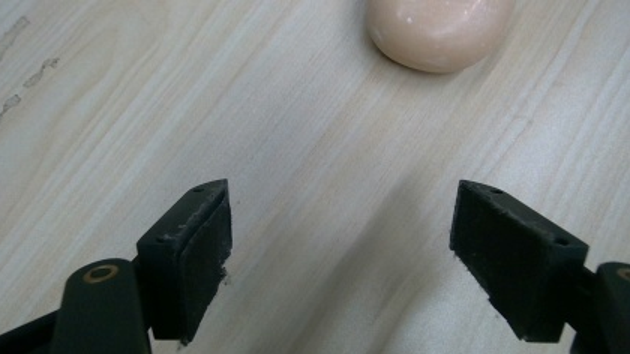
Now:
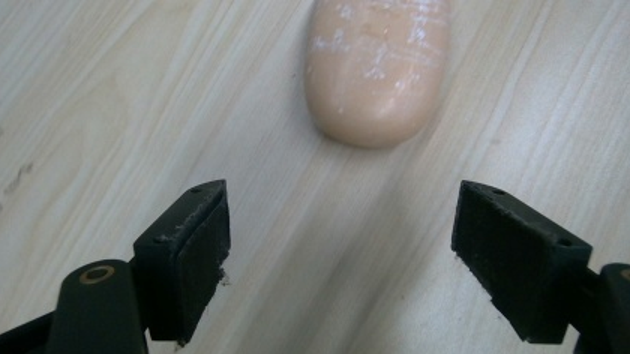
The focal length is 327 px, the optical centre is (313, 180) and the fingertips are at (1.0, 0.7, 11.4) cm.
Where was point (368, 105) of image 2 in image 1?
[439, 16]
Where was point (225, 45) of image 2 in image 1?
out of view
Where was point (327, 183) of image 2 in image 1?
[378, 107]
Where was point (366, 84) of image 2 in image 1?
out of view
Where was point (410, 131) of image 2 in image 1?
[478, 51]
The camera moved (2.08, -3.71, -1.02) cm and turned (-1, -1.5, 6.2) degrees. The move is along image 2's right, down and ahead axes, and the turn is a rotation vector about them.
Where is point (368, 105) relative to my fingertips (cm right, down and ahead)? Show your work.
Same point in image 1: (439, 16)
Lens distortion: small
Corrected for the turn = (439, 16) rotated by (1, 1.5, -6.2) degrees = (431, -6)
Shift in y = -6 - 105 = -111 px
Pixels from centre = -6 - 180 = -186 px
Depth = (focal length * move down - pixels from centre * move ahead) / shift = (327 * (-3.71) - (-186) * (-1.02)) / (-111) = (-1213.17 - 189.72) / (-111) = -1402.89 / (-111) = 12.6 cm
Right of the camera = (x - centre x) * depth / focal length = (368 - 313) * 12.6 / 327 = 2.1 cm
Down from the camera = (y - centre y) * depth / focal length = (105 - 180) * 12.6 / 327 = -2.9 cm
From the fingertips = (right, down, depth) - fingertips = (2.1, -2.9, 12.6) - (1.0, 0.7, 11.4) = (1.1, -3.6, 1.2) cm
Between the fingers? no
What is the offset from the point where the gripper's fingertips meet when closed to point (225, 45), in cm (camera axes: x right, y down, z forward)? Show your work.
Same point in image 1: out of view, so can't triangulate
Estimated depth ≈ 16.0 cm
Right of the camera = (x - centre x) * depth / focal length = (225 - 313) * 16.0 / 327 = -4.3 cm
Down from the camera = (y - centre y) * depth / focal length = (45 - 180) * 16.0 / 327 = -6.6 cm
From the fingertips = (right, down, depth) - fingertips = (-4.3, -6.6, 16.0) - (1.0, 0.7, 11.4) = (-5.3, -7.3, 4.6) cm
Between the fingers? no
